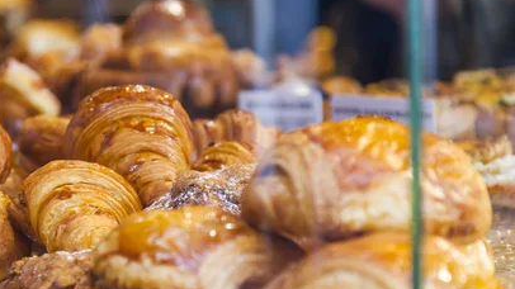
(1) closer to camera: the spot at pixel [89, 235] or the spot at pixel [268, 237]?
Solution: The spot at pixel [268, 237], it seems.
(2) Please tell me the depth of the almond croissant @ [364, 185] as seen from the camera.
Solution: Depth: 35.3 inches.
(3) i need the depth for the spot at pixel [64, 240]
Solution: I'd say 43.0 inches.
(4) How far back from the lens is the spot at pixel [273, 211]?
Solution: Its depth is about 36.2 inches.
